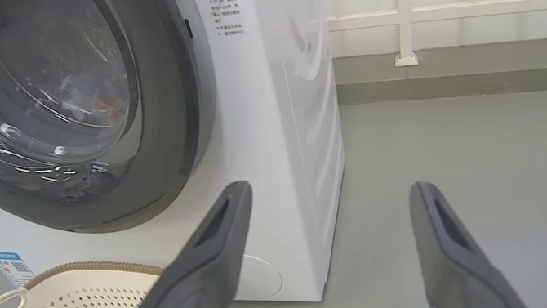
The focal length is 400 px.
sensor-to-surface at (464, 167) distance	797 mm.
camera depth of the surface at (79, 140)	574 mm.
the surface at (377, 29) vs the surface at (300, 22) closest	The surface at (300, 22).
